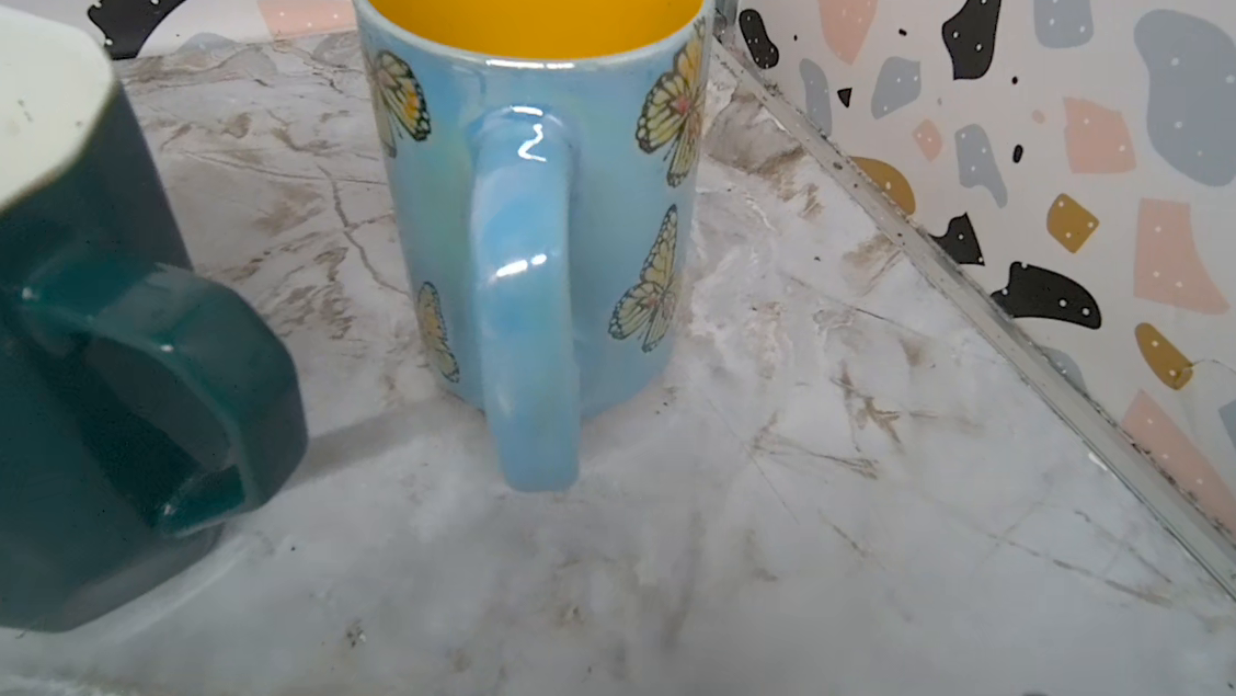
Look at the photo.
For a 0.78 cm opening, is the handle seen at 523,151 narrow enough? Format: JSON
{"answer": false}

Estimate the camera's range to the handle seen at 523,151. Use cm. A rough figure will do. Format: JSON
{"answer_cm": 15}

